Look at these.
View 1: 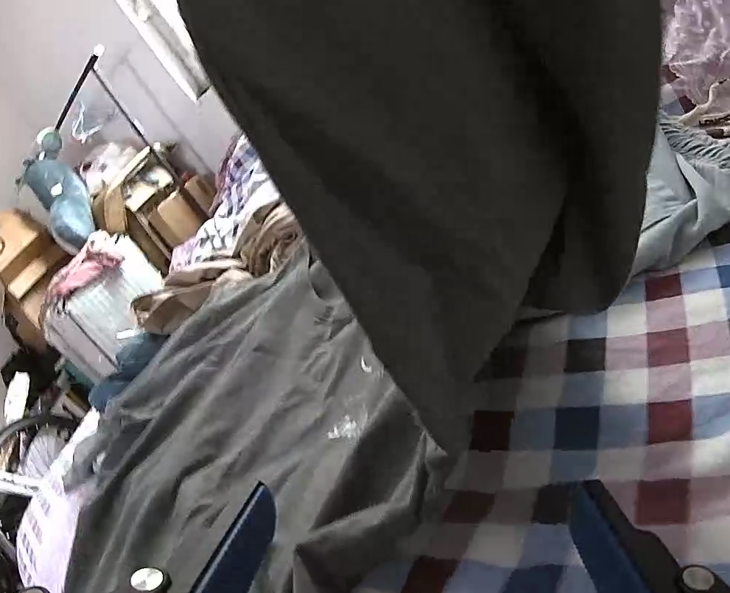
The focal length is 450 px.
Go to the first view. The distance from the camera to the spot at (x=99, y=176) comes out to 165.7 centimeters.
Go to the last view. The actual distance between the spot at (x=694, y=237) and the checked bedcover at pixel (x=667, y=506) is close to 18.0 centimeters.
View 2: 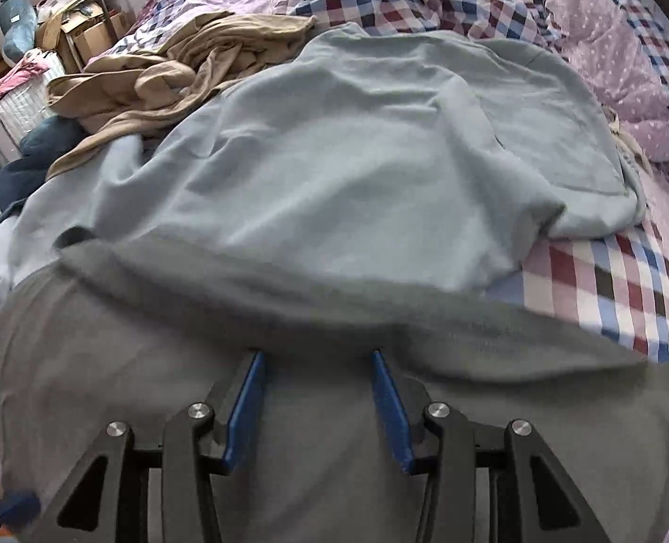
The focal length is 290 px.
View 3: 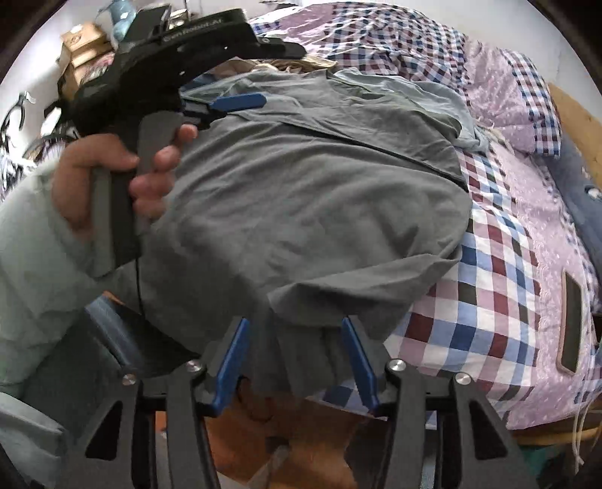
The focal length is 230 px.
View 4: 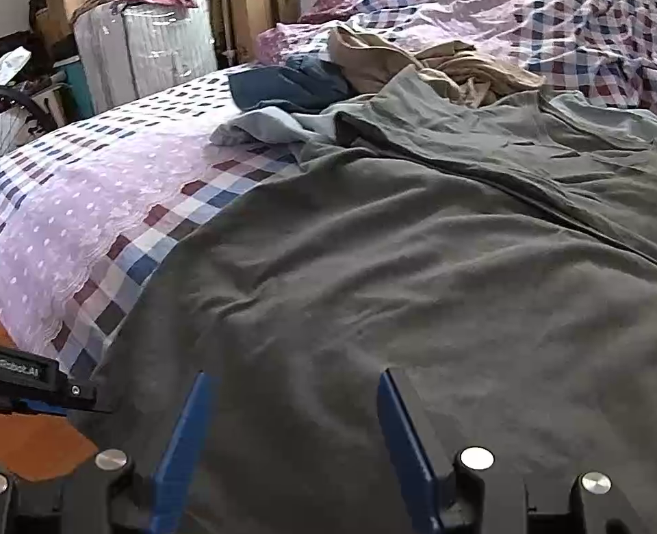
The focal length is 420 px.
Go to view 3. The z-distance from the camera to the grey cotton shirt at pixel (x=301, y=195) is 24.0 centimeters.
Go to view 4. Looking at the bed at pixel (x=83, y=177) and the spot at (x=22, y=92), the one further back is the spot at (x=22, y=92).
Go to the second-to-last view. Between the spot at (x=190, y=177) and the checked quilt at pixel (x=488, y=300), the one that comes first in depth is the checked quilt at pixel (x=488, y=300).
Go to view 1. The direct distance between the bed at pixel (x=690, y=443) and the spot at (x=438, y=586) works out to 13.3 centimeters.
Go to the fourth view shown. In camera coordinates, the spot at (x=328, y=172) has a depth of 33.2 centimeters.
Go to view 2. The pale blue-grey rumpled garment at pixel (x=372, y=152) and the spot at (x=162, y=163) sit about 16.4 centimeters from each other.
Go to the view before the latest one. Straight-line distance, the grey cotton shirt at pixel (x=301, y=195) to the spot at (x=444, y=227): 16.0 centimeters.
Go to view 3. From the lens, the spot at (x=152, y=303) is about 24.2 centimeters away.
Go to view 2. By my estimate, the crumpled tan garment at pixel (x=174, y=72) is 23.1 centimeters from the camera.
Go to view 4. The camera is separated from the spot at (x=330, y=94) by 52.7 centimeters.
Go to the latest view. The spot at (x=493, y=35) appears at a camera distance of 72.9 centimeters.
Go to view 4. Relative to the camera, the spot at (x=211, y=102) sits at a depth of 72.6 centimeters.
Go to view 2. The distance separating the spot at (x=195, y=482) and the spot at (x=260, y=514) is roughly 5.8 centimeters.
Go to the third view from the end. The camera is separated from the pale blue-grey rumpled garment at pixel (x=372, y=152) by 19.3 centimeters.
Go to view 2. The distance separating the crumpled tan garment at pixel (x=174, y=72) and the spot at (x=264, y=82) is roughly 13.5 centimeters.
